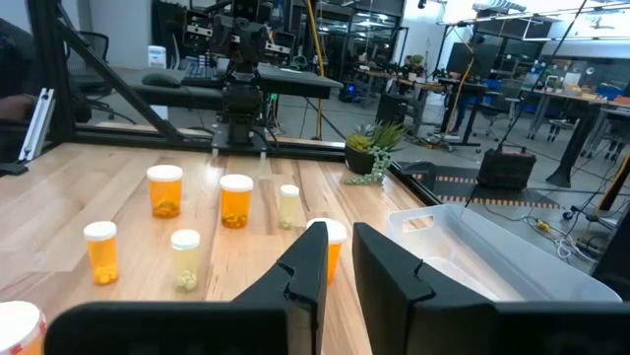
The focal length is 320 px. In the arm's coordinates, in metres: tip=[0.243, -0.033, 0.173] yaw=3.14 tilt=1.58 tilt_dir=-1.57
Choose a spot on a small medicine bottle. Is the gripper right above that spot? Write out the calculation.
Small medicine bottle: at (289, 191)
Spot straight below the gripper: below the image
Error right in the image ≈ -0.028 m
Error up in the image ≈ 0.324 m
Image right, in the arm's axes = (cos(yaw), sin(yaw)) = (cos(3.14), sin(3.14)) = (-1.000, 0.002)
Image up, in the arm's axes = (-sin(yaw), cos(yaw)) = (-0.002, -1.000)
Move = error right × image right + error up × image up = -0.028 × (-1.000, 0.002) + 0.324 × (-0.002, -1.000) = (0.027, -0.324) m
Goal = tip + move = (0.243, -0.033) + (0.027, -0.324) = (0.270, -0.357) m
Distance to move = √(0.027² + (-0.324)²) = 0.325 m
Lined up (within 0.02 m)? 0.325 ≥ 0.02, so no
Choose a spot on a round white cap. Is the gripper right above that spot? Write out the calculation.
Round white cap: at (234, 182)
Spot straight below the gripper: below the image
Error right in the image ≈ -0.105 m
Error up in the image ≈ 0.317 m
Image right, in the arm's axes = (cos(yaw), sin(yaw)) = (cos(3.14), sin(3.14)) = (-1.000, 0.002)
Image up, in the arm's axes = (-sin(yaw), cos(yaw)) = (-0.002, -1.000)
Move = error right × image right + error up × image up = -0.105 × (-1.000, 0.002) + 0.317 × (-0.002, -1.000) = (0.104, -0.317) m
Goal = tip + move = (0.243, -0.033) + (0.104, -0.317) = (0.347, -0.350) m
Distance to move = √(0.104² + (-0.317)²) = 0.334 m
Lined up (within 0.02 m)? 0.334 ≥ 0.02, so no
